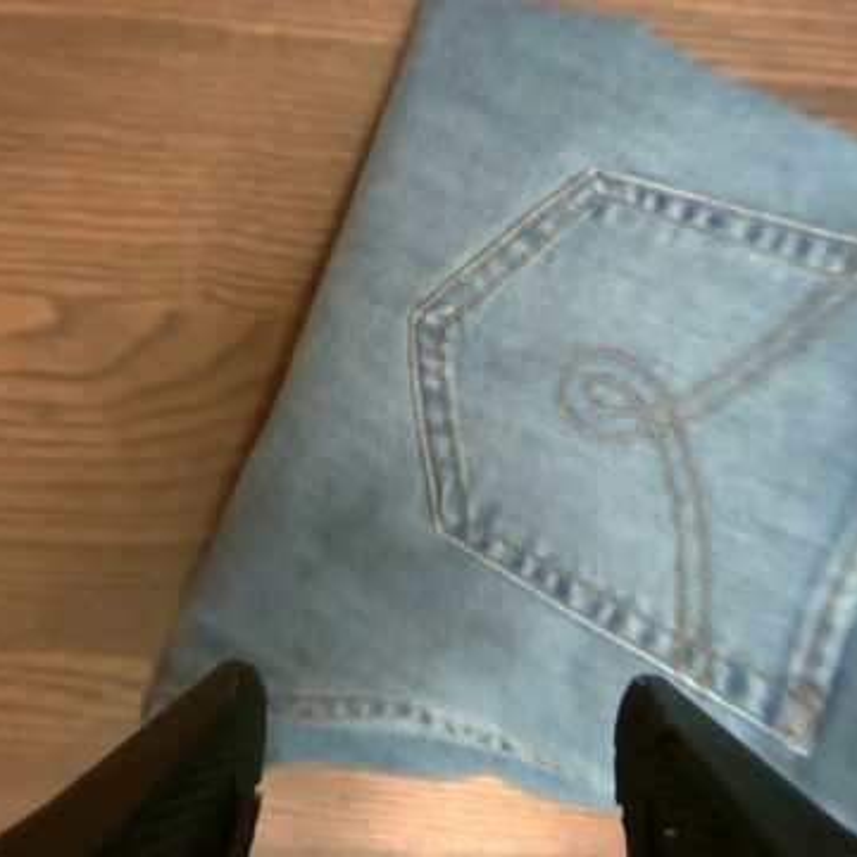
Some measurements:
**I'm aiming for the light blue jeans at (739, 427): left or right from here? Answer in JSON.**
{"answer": "right"}

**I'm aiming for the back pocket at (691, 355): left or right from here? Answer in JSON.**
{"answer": "right"}

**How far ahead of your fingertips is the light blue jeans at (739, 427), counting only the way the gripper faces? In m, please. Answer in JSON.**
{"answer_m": 0.169}

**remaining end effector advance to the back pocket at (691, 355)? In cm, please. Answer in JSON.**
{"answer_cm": 17.7}

